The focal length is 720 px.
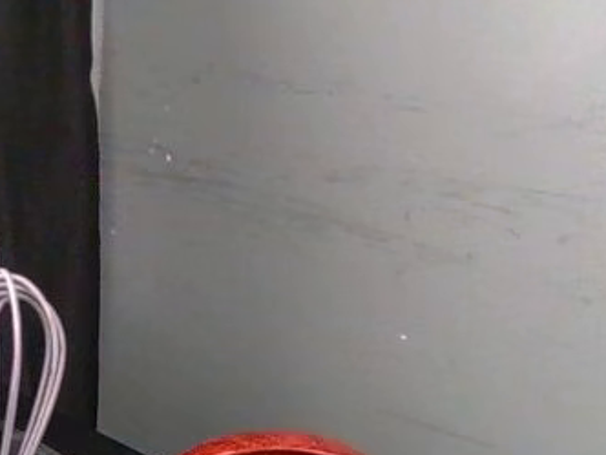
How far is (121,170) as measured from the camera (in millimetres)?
932

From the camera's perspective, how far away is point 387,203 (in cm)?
76.8

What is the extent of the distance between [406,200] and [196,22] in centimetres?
32.2

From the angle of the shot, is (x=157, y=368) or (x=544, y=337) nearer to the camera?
(x=544, y=337)

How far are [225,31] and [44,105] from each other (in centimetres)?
25.2

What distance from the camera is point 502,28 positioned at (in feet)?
2.248

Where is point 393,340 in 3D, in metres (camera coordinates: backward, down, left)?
(-0.794, 0.123, -0.096)

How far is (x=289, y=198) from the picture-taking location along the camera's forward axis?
0.822 meters

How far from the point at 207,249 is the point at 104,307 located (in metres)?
0.210

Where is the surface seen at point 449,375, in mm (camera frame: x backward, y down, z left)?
(-773, 155, -152)

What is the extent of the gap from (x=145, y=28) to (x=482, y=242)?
1.552 feet

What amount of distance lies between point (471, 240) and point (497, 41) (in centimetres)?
19.1

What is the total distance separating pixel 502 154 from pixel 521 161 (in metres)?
0.018

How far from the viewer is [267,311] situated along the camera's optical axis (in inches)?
33.98

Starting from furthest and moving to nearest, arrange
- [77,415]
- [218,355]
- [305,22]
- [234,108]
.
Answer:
1. [77,415]
2. [218,355]
3. [234,108]
4. [305,22]

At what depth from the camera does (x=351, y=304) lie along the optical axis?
0.809 meters

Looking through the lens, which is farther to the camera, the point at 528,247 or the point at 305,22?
the point at 305,22

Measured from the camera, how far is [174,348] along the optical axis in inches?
37.14

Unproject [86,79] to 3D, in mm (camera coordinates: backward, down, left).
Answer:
(-892, -188, 276)

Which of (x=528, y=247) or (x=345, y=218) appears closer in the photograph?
(x=528, y=247)

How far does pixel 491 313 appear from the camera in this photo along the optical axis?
740 mm

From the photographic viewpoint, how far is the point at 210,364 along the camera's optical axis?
91.9 cm

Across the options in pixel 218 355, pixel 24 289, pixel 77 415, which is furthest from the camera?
pixel 77 415
